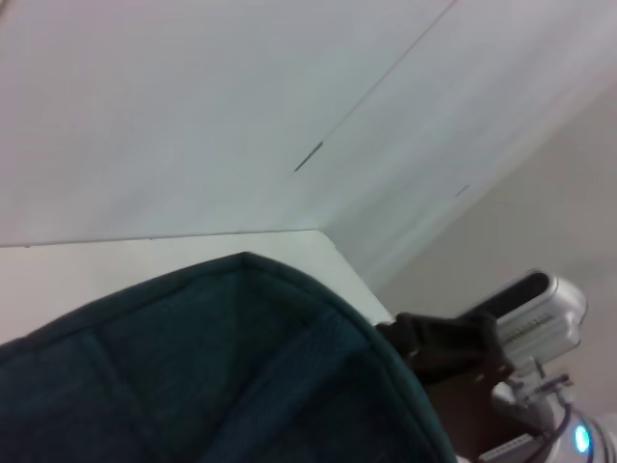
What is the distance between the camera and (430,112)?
0.741 meters

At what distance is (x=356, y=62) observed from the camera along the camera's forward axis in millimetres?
509

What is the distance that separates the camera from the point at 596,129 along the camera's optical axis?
1.450 meters

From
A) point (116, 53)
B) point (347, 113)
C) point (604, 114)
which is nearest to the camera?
point (116, 53)

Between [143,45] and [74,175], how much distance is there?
0.110 m

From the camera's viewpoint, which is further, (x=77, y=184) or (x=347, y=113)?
(x=347, y=113)

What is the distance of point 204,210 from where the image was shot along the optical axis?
0.568 metres

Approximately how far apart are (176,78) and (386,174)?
505 millimetres

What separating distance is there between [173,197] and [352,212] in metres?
0.437

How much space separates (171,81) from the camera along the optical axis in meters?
0.377

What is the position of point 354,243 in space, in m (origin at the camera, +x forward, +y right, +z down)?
(1.082, 0.096, 0.017)

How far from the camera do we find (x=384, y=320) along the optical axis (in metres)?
0.815

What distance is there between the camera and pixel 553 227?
1.498m

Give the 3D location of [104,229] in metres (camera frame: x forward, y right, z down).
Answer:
(0.480, -0.161, -0.004)

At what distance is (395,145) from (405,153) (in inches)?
2.38

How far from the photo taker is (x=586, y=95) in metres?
1.319

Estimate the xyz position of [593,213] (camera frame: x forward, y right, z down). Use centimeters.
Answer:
(146.3, 71.8, -5.1)

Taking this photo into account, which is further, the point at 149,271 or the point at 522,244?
the point at 522,244

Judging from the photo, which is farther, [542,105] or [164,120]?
[542,105]

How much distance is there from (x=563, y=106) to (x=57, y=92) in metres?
1.166

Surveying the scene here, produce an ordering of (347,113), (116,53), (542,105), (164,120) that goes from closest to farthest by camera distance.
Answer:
(116,53)
(164,120)
(347,113)
(542,105)

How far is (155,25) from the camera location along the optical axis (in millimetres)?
328

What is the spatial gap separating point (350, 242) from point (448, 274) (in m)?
0.647
